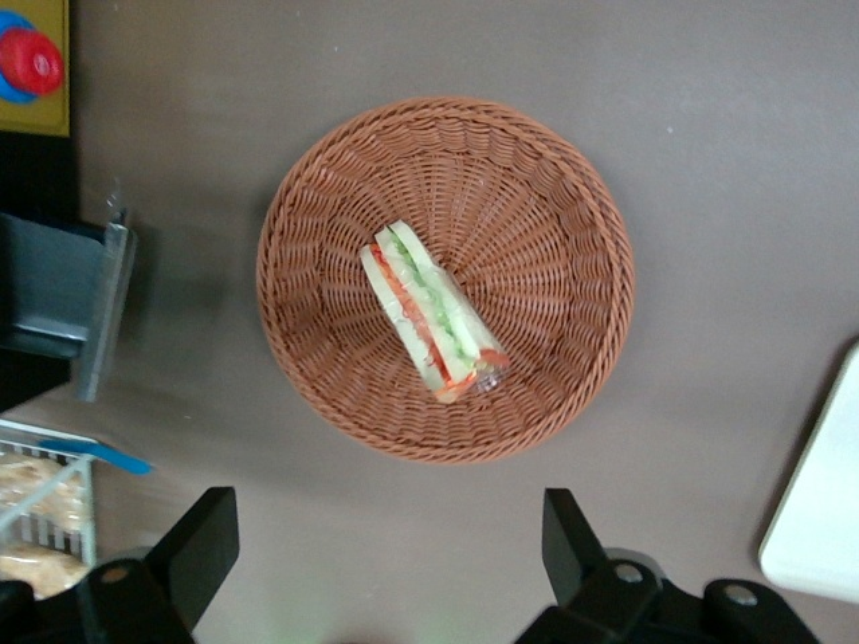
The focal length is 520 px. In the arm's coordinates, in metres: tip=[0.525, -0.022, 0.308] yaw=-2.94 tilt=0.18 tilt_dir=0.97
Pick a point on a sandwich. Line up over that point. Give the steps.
Sandwich: pixel (430, 328)
Going straight down, the gripper lands at: (452, 319)
Offset right in the image ≈ -0.014 m
Offset up in the image ≈ -0.005 m
Image right, in the arm's axes = (cos(yaw), sin(yaw)) = (cos(-2.94), sin(-2.94)) = (-0.980, -0.200)
Image up, in the arm's axes = (-sin(yaw), cos(yaw)) = (0.200, -0.980)
Move = offset right * image right + offset up * image up = -0.014 * (-0.980, -0.200) + (-0.005) * (0.200, -0.980) = (0.013, 0.008) m
New position = tip + move = (0.525, -0.022) + (0.013, 0.008) = (0.538, -0.014) m
Distance to move = sqrt(0.013^2 + 0.008^2) = 0.015 m
Lined up already (within 0.02 m)? 0.015 < 0.02, so yes
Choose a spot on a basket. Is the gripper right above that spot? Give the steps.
Basket: pixel (564, 240)
Going straight down, the gripper lands at: (452, 319)
Offset right in the image ≈ 0.083 m
Offset up in the image ≈ 0.043 m
Image right, in the arm's axes = (cos(yaw), sin(yaw)) = (cos(-2.94), sin(-2.94)) = (-0.980, -0.200)
Image up, in the arm's axes = (-sin(yaw), cos(yaw)) = (0.200, -0.980)
Move = offset right * image right + offset up * image up = 0.083 * (-0.980, -0.200) + 0.043 * (0.200, -0.980) = (-0.073, -0.059) m
New position = tip + move = (0.525, -0.022) + (-0.073, -0.059) = (0.452, -0.081) m
Distance to move = sqrt((-0.073)^2 + (-0.059)^2) = 0.094 m
Lined up (within 0.02 m)? 0.094 >= 0.02, so no
